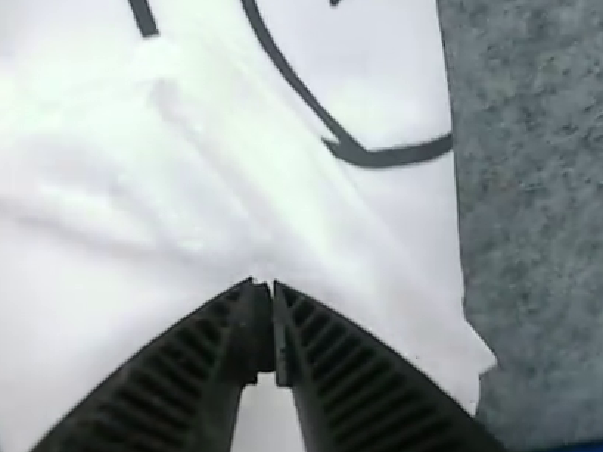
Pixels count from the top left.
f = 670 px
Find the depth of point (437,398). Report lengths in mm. About 99 mm
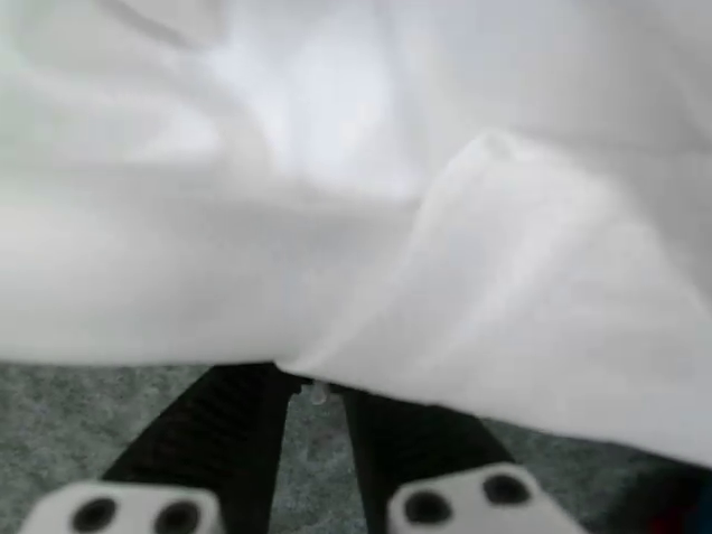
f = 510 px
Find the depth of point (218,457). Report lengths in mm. About 108 mm
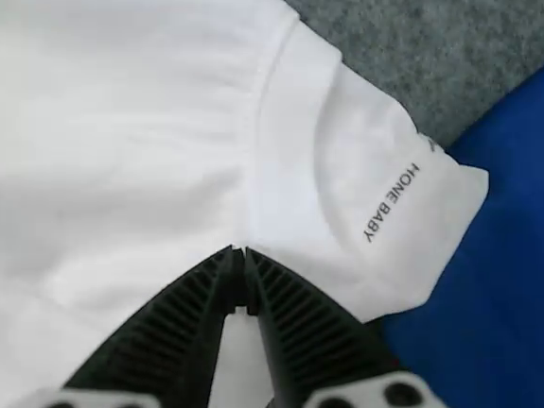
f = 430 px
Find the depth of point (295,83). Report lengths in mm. About 138 mm
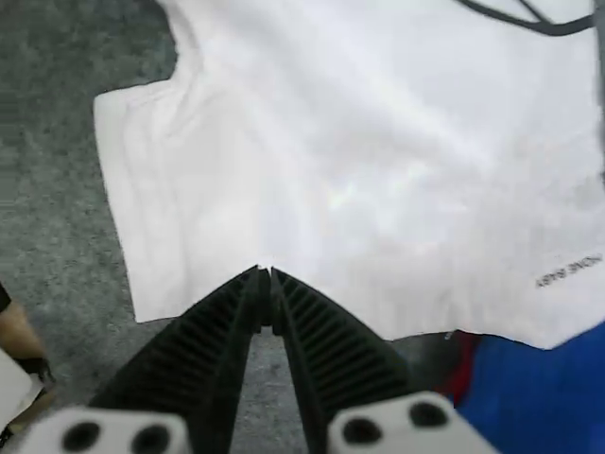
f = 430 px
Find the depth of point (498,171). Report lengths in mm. About 186 mm
